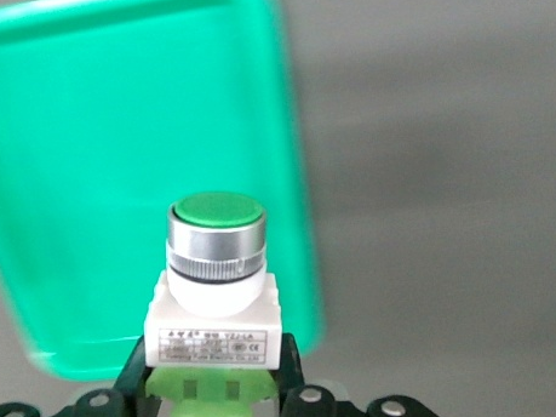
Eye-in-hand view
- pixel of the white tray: can't see any white tray
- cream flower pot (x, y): not in the image
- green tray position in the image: (74, 150)
